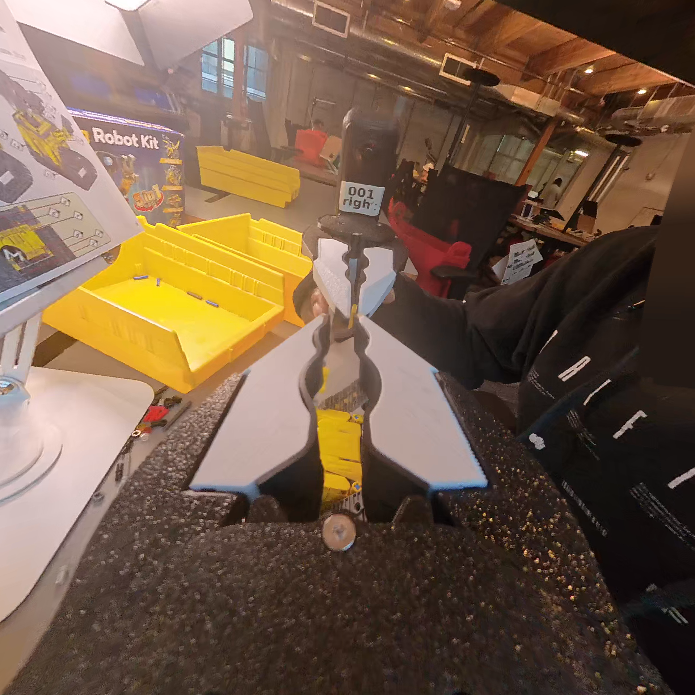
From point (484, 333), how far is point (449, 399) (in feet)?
1.240

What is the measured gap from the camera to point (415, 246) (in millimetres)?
1119

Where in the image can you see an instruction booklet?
(49, 180)

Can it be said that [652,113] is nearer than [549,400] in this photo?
No

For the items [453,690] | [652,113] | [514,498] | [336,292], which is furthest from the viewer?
[652,113]

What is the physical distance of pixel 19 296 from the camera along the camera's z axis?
0.582 feet

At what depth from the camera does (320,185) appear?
1441 millimetres

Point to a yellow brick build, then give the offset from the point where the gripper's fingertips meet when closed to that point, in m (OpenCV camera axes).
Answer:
[338,443], offset (-0.007, 0.092, 0.082)

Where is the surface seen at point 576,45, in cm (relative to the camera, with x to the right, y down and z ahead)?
(342.1, -452.1, 436.4)

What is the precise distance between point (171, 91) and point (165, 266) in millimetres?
331

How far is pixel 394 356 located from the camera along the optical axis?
105 mm

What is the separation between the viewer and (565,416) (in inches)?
11.77

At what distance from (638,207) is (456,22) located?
4.225 metres

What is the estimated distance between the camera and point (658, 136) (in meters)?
4.621

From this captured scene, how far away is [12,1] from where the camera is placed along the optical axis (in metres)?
0.366

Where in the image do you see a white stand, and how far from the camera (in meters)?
(75, 432), 0.282 meters

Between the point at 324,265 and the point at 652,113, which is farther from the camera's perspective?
the point at 652,113

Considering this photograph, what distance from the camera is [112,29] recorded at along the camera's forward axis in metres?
0.456

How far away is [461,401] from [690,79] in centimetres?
546.5

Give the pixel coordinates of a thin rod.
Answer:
(353, 316)

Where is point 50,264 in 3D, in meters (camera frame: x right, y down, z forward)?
(-0.199, -0.056, 0.195)

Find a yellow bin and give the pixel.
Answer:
[210, 349]

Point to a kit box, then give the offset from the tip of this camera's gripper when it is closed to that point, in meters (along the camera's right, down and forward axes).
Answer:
[135, 165], offset (-0.367, -0.301, 0.352)
